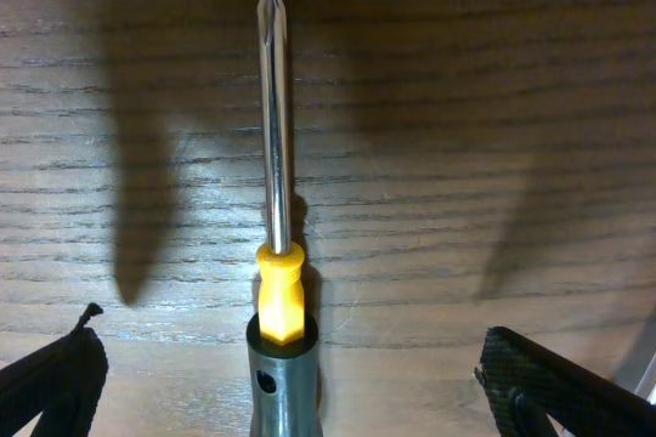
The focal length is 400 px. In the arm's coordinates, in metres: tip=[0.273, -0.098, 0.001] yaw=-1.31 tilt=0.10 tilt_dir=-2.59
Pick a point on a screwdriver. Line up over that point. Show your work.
Screwdriver: pixel (283, 333)
Spot straight below the gripper: (288, 361)
Offset right in the image ≈ -0.001 m
Offset up in the image ≈ 0.009 m
Image right, in the arm's axes = (cos(yaw), sin(yaw)) = (cos(-1.31), sin(-1.31)) = (0.258, -0.966)
Image up, in the arm's axes = (-sin(yaw), cos(yaw)) = (0.966, 0.258)
Move = offset right × image right + offset up × image up = -0.001 × (0.258, -0.966) + 0.009 × (0.966, 0.258) = (0.008, 0.003) m
New position = tip + move = (0.273, -0.098) + (0.008, 0.003) = (0.281, -0.095) m
Distance to move = √(0.008² + 0.003²) = 0.009 m
Lined up before moving (within 0.02 m)? 0.009 < 0.02, so yes
